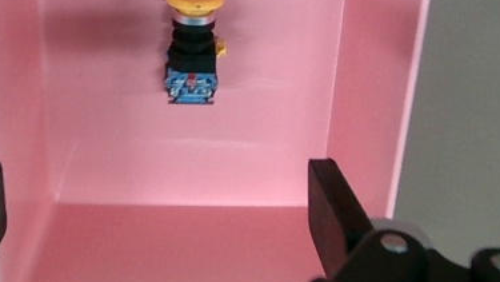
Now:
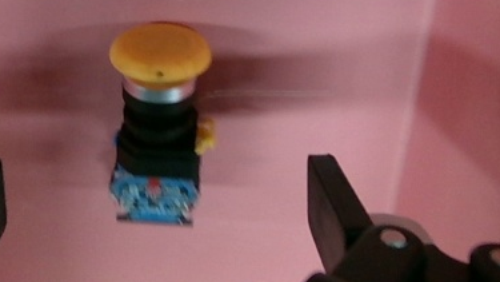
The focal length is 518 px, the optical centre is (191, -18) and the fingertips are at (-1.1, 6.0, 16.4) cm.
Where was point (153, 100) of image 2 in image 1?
[192, 24]
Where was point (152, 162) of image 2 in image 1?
[191, 63]
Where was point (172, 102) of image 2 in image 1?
[203, 25]
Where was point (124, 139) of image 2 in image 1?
[173, 51]
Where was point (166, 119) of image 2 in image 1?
[199, 36]
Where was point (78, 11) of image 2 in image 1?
out of view
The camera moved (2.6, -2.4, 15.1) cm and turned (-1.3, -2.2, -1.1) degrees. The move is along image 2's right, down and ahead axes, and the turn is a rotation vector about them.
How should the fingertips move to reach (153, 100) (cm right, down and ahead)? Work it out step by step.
Same point in image 1: (192, 24)
Lens distortion: small
Corrected for the turn = (192, 24) rotated by (1.3, 2.2, 1.1) degrees = (211, 12)
Shift in y = 12 - 100 = -88 px
Pixels from centre = 12 - (-18) = 30 px
Depth = (focal length * move down - pixels from centre * move ahead) / shift = (518 * (-2.4) - 30 * 15.1) / (-88) = (-1243.2 - 453) / (-88) = -1696.2 / (-88) = 19.3 cm
Right of the camera = (x - centre x) * depth / focal length = (153 - 191) * 19.3 / 518 = -1.4 cm
Down from the camera = (y - centre y) * depth / focal length = (100 - (-18)) * 19.3 / 518 = 4.4 cm
From the fingertips = (right, down, depth) - fingertips = (-1.4, 4.4, 19.3) - (-1.1, 6.0, 16.4) = (-0.3, -1.6, 2.9) cm
Between the fingers? no
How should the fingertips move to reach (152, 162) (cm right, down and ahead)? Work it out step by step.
Same point in image 1: (191, 63)
Lens distortion: small
Corrected for the turn = (191, 63) rotated by (1.3, 2.2, 1.1) degrees = (209, 51)
Shift in y = 51 - 162 = -111 px
Pixels from centre = 51 - (-18) = 69 px
Depth = (focal length * move down - pixels from centre * move ahead) / shift = (518 * (-2.4) - 69 * 15.1) / (-111) = (-1243.2 - 1041.9) / (-111) = -2285.1 / (-111) = 20.6 cm
Right of the camera = (x - centre x) * depth / focal length = (152 - 191) * 20.6 / 518 = -1.6 cm
Down from the camera = (y - centre y) * depth / focal length = (162 - (-18)) * 20.6 / 518 = 7.2 cm
From the fingertips = (right, down, depth) - fingertips = (-1.6, 7.2, 20.6) - (-1.1, 6.0, 16.4) = (-0.5, 1.2, 4.2) cm
Between the fingers? no
